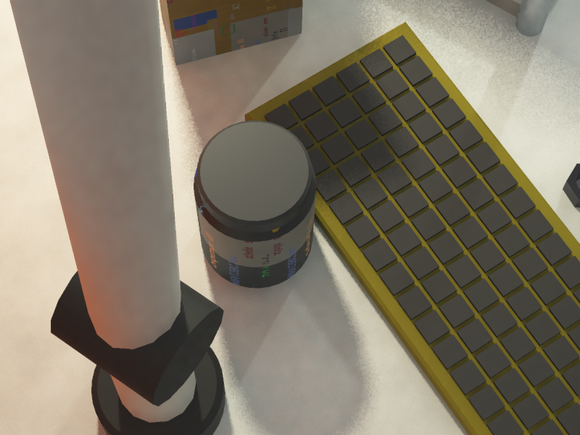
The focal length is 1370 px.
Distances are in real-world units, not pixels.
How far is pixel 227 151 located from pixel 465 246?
6.90 inches

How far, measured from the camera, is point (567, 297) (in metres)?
0.852

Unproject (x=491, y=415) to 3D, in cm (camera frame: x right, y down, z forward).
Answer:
(12.1, 11.9, 82.3)

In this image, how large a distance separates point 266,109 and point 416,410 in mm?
221

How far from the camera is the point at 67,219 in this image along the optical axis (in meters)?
0.562

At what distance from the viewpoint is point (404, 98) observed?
90.4cm

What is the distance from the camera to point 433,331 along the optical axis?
2.766 feet

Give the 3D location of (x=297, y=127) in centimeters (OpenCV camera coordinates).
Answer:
(0.5, -5.9, 89.5)

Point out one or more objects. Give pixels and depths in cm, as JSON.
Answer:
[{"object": "jar", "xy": [255, 203], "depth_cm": 77.7}]

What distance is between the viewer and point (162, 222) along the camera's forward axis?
1.840ft

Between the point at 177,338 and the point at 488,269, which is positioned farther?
the point at 488,269

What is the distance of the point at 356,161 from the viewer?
887 mm

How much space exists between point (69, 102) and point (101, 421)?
15.30 inches

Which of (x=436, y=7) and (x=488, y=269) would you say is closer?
(x=488, y=269)

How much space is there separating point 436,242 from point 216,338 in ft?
0.498

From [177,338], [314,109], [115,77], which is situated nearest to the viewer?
[115,77]

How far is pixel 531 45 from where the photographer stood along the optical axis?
940 mm

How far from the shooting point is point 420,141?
896 millimetres
